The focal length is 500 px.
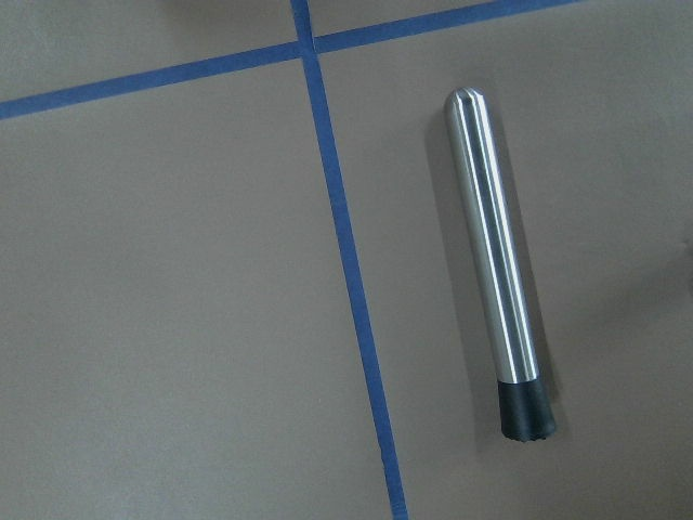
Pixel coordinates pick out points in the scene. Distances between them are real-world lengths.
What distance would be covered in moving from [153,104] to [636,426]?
35.8 centimetres

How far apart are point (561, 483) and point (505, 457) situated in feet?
0.134

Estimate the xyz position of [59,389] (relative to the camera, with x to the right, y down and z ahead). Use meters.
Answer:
(-0.180, 0.079, 0.314)

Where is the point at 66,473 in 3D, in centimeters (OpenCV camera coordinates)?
(-17.8, 13.4, 31.9)

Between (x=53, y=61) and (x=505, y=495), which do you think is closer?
(x=53, y=61)

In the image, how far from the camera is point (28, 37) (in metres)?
0.295

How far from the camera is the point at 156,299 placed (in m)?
0.310

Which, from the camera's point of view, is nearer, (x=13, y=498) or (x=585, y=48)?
(x=585, y=48)

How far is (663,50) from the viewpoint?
0.976 ft

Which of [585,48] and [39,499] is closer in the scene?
[585,48]

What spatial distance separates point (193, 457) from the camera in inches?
12.54

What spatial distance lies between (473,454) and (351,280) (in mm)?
136

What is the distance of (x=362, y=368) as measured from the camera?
1.031 feet

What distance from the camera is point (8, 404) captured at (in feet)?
1.032

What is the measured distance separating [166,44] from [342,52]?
104 mm

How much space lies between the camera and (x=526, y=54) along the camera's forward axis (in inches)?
11.72

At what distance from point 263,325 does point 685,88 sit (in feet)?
0.958

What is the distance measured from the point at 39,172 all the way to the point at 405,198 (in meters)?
0.221

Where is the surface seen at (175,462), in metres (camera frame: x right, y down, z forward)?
(-0.108, 0.126, 0.319)

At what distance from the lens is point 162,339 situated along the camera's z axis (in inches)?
12.28

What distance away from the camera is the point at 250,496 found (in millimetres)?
321
